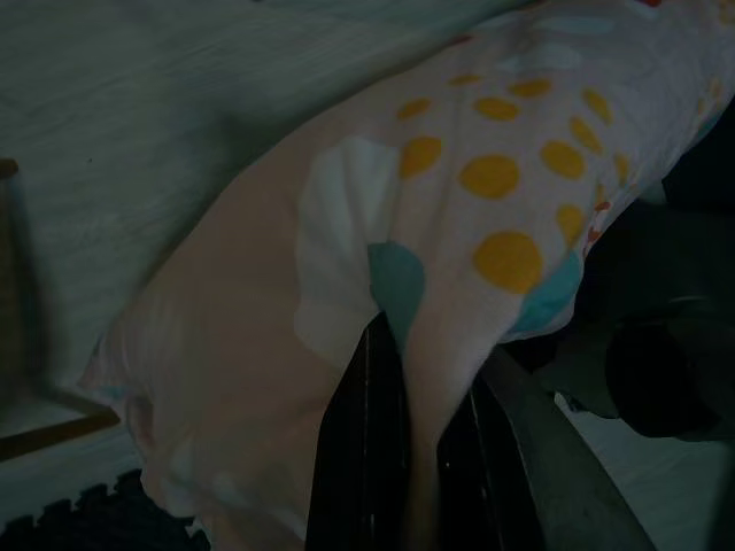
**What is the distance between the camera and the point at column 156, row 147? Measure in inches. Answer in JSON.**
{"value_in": 24.0}

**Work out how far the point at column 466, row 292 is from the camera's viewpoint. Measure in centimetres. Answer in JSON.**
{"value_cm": 7.4}

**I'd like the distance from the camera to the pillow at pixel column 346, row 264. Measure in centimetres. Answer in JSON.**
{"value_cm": 12.7}

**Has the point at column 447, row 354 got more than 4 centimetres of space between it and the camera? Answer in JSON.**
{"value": true}

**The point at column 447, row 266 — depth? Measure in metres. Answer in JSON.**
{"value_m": 0.079}

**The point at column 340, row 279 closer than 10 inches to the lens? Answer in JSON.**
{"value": true}

